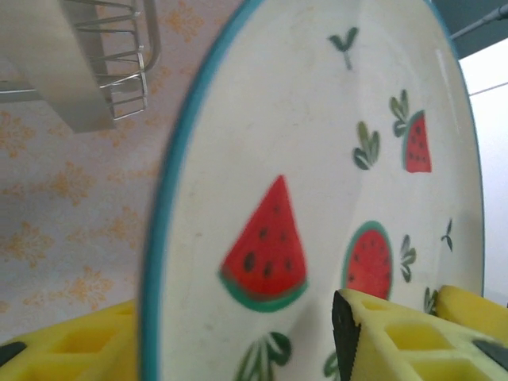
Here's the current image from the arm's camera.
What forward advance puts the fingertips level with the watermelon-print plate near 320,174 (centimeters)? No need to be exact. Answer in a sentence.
The forward offset of the watermelon-print plate near 320,174 from the gripper's fingertips along the tool axis is 2 cm.
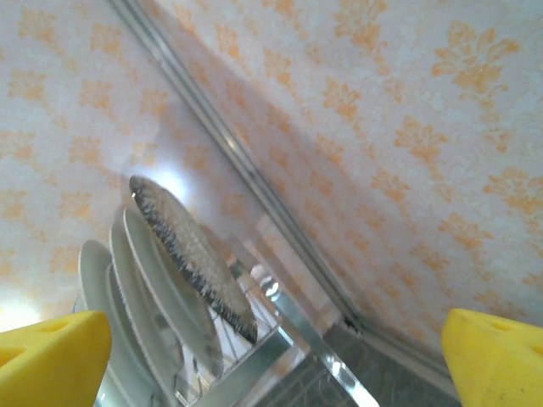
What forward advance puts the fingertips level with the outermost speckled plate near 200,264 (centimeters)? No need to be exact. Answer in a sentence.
The forward offset of the outermost speckled plate near 200,264 from the gripper's fingertips along the tool axis is 22 cm.
